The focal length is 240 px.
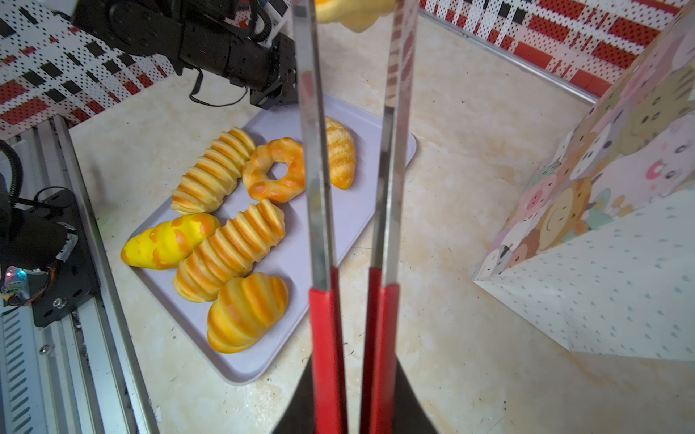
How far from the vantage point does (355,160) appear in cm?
35.1

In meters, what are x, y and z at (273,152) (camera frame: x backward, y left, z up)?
(-0.366, 0.118, 0.084)

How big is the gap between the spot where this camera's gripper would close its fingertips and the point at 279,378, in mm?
220

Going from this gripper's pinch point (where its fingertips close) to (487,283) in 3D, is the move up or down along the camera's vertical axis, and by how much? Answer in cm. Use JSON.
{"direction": "down", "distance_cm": 2.3}

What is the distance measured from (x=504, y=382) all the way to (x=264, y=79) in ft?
1.48

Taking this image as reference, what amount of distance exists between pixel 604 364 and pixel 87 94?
91.1 cm

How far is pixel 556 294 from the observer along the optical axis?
201 millimetres

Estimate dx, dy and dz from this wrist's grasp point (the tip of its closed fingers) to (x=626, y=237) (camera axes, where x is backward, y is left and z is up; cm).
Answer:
(-3.5, -14.7, 3.8)

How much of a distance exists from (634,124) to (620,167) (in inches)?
1.40

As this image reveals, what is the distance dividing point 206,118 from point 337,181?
0.986ft

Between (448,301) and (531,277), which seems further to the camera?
(448,301)

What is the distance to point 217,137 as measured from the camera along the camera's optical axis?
1.390 ft

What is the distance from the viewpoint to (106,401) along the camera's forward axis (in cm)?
26.6

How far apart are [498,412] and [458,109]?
384mm

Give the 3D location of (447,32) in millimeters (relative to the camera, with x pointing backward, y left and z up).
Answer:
(-498, -196, 345)

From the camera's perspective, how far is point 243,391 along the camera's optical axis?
261mm

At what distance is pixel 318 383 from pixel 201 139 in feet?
1.57

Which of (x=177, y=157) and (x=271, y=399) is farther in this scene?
(x=177, y=157)

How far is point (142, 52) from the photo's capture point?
0.821 feet

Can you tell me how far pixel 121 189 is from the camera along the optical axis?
39.3 centimetres

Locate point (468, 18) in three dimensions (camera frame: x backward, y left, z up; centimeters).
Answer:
(-51.8, -24.8, 38.6)

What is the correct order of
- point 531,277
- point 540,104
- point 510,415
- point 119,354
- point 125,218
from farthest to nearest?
1. point 540,104
2. point 125,218
3. point 119,354
4. point 510,415
5. point 531,277

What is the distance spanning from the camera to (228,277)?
28.4 centimetres

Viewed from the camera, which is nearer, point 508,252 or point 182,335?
point 508,252

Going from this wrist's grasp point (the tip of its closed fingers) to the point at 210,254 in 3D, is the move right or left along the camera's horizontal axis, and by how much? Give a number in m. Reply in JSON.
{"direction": "left", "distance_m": 0.164}

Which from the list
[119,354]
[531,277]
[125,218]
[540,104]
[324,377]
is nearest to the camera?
[324,377]

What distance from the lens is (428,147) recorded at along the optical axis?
0.38 meters
